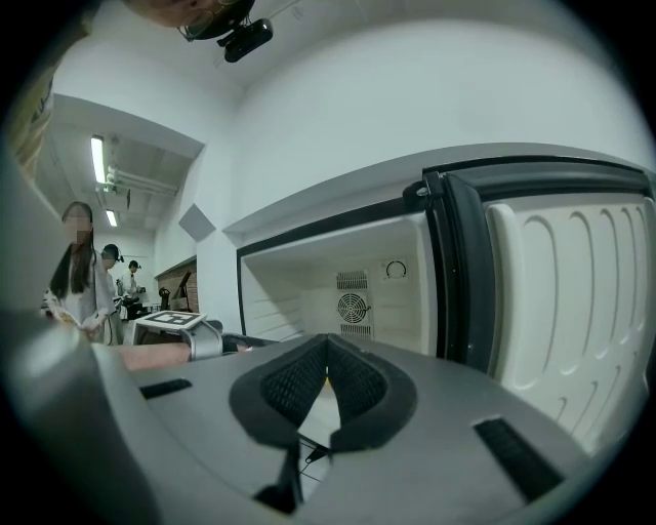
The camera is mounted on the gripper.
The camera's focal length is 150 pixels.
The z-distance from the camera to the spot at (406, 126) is 35.4 centimetres.
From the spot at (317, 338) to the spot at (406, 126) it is 58.4 centimetres.
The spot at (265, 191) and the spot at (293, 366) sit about 70.1 centimetres from each other.
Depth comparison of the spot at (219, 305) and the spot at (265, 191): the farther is the spot at (219, 305).
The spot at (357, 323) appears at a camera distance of 38.7 centimetres.
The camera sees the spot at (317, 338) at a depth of 9.7 centimetres.
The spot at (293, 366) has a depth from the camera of 6.8 centimetres.
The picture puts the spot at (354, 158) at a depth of 43.2 centimetres.
